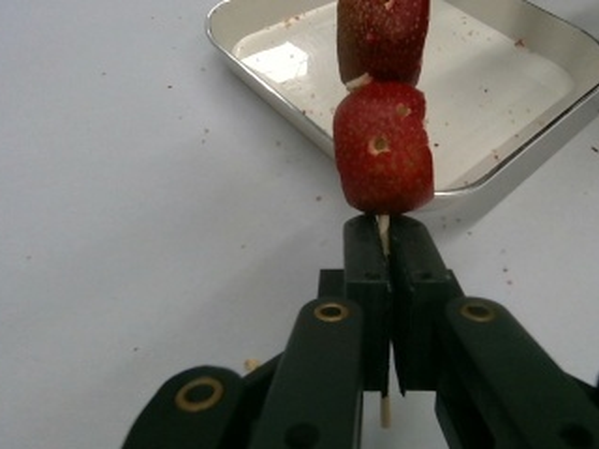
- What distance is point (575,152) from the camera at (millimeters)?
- 167 mm.
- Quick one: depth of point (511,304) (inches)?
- 5.1 in.
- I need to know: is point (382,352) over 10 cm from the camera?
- No.
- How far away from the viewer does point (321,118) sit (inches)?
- 6.9 in.
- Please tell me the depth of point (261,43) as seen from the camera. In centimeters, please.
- 20.6 cm.
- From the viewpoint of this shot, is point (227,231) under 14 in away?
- Yes.
